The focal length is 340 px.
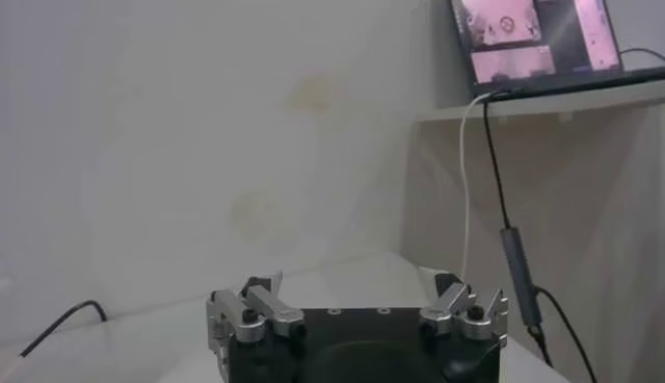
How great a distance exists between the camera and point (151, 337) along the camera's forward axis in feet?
1.65

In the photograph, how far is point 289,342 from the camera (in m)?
0.14

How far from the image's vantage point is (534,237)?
80.3 centimetres

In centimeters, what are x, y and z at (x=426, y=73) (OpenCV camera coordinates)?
(19.0, -25.9, 71.1)

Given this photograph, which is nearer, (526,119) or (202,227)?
(202,227)

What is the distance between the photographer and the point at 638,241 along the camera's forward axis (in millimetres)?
905

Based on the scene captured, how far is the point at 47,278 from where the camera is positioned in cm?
55.2

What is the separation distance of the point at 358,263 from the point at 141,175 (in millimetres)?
421

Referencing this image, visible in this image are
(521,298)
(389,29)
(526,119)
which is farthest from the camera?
(526,119)

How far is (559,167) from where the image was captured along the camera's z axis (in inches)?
31.49

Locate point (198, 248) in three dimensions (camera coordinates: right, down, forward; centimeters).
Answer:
(-24.5, 9.0, 61.4)

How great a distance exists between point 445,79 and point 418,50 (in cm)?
8.5

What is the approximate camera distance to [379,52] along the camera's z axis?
67.7cm

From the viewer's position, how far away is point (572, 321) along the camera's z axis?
0.87 m

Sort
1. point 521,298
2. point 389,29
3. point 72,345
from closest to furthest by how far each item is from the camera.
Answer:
point 521,298 → point 72,345 → point 389,29

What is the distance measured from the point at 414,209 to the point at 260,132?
0.35 meters

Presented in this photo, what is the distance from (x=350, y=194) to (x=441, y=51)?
35.7 centimetres

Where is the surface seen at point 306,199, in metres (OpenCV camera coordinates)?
(-0.056, 0.003, 0.662)

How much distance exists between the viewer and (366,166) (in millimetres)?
692

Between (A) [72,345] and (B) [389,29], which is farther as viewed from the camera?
(B) [389,29]

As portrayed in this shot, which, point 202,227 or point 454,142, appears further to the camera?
point 454,142

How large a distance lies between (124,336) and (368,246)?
0.45 meters

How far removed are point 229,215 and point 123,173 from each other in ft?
0.61
